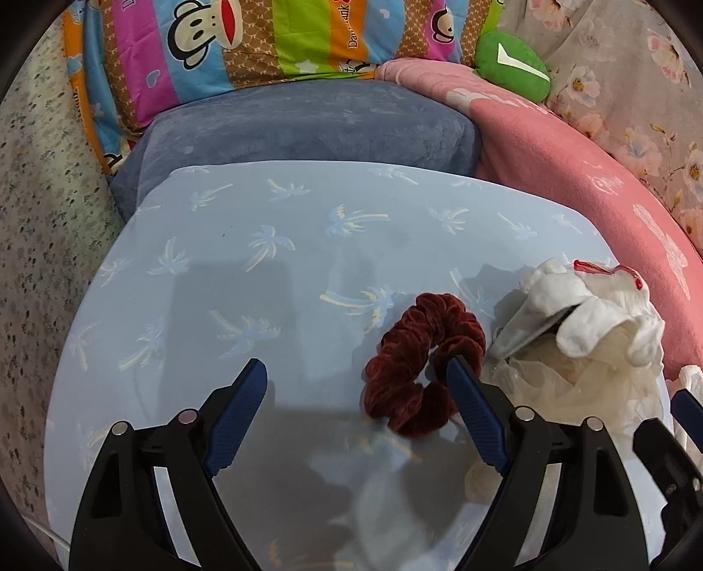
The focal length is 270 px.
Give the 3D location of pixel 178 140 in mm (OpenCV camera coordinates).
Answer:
(-295, -242, 324)

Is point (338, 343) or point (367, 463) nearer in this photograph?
point (367, 463)

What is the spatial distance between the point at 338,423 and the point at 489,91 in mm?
879

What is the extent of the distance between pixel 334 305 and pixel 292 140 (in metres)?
0.305

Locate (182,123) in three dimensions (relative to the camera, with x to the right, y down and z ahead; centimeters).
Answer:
(-33.9, -31.8, 37.0)

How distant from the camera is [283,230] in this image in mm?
220

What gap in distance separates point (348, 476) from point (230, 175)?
31.1 centimetres

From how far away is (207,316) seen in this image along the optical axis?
0.167 metres

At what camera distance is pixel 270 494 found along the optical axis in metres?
0.108

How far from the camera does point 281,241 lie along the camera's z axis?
21.2 centimetres

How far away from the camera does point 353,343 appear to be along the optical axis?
166mm

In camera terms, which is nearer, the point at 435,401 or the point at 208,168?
the point at 435,401

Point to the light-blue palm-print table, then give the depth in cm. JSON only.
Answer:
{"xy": [273, 272], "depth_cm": 19.3}

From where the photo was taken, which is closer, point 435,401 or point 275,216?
point 435,401

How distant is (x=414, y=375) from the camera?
135 millimetres

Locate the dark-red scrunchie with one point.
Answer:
(422, 369)

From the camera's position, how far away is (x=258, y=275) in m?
0.191

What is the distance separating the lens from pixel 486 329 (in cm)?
17.8

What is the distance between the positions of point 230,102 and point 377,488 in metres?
0.681
